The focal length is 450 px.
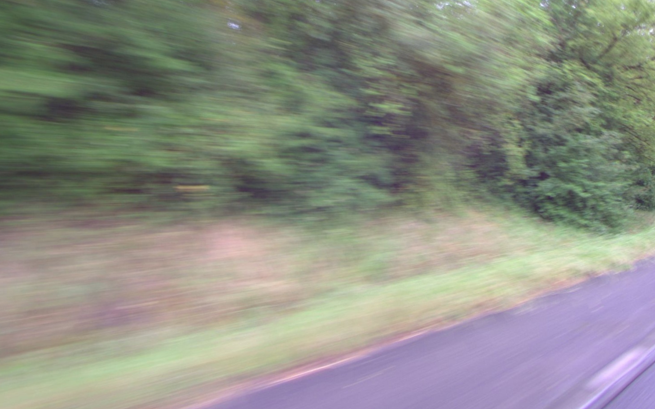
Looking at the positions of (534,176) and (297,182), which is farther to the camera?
(534,176)

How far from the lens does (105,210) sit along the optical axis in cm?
544

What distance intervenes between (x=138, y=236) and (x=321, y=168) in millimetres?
2959

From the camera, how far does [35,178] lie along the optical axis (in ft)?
17.9

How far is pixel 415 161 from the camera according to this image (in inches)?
375

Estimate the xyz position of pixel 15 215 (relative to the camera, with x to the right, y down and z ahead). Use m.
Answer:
(-3.31, 0.11, 4.98)

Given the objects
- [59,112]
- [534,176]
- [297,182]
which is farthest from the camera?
[534,176]

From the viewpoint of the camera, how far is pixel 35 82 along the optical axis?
411cm

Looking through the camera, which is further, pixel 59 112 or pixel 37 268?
pixel 59 112

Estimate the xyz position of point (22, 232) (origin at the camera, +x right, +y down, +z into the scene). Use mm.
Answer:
(-3064, 261, 4727)

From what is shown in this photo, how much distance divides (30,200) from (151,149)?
1.34 meters

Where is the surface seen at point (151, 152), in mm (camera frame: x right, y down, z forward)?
(-2110, -615, 5524)

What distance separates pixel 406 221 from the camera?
8.17 meters

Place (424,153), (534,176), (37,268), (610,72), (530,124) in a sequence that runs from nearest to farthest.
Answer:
(37,268), (424,153), (530,124), (534,176), (610,72)

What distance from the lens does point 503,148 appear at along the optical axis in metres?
11.0

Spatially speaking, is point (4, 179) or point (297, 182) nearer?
point (4, 179)

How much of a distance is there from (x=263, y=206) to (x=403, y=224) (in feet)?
7.67

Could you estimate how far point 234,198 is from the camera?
6.59m

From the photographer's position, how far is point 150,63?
5430 millimetres

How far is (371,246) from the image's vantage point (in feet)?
21.7

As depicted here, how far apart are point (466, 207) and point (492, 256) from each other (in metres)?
2.68

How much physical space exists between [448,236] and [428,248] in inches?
41.4

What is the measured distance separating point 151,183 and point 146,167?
0.69 meters
